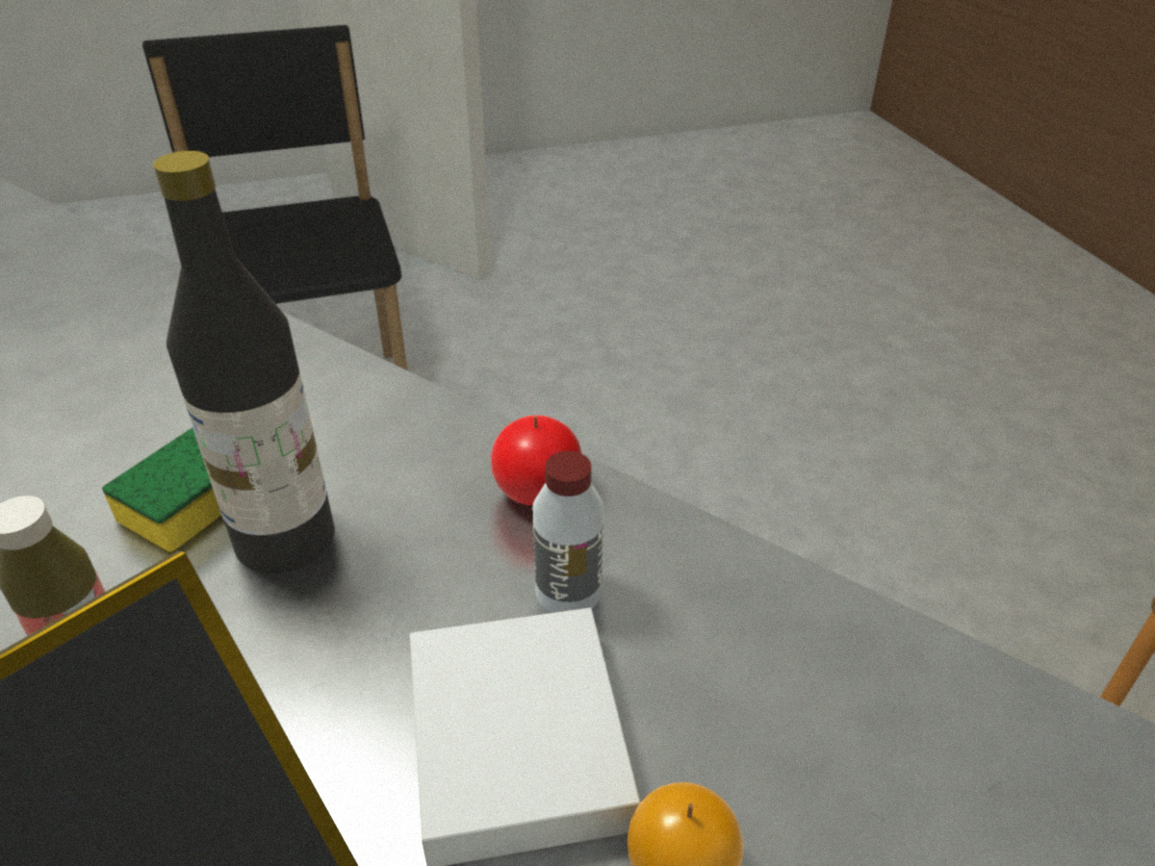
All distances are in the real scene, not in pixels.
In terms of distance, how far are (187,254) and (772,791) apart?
470 mm

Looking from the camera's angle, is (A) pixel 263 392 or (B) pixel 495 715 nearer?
(B) pixel 495 715

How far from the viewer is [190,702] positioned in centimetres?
42.6

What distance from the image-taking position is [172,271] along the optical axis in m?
1.031

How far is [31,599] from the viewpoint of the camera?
52.6 cm

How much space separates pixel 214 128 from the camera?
203.1 centimetres

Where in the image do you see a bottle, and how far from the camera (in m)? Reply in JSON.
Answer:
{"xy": [568, 535], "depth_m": 0.602}

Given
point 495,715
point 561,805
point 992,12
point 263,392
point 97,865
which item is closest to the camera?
point 97,865

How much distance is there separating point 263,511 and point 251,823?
0.813 ft

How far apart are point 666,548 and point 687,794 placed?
0.238 m

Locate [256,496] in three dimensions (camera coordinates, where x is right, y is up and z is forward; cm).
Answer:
(-22.1, -4.4, 63.4)

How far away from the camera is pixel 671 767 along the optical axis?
1.843 feet

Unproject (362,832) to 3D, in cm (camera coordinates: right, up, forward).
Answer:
(-12.3, -22.9, 52.9)

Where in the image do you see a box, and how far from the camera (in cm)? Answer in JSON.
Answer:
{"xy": [517, 738], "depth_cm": 54.1}

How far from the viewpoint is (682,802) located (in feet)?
1.589

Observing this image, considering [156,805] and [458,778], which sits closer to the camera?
[156,805]

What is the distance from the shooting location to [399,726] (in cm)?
58.3

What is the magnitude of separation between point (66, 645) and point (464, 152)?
236.9 cm

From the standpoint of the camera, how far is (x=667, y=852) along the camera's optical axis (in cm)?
46.9
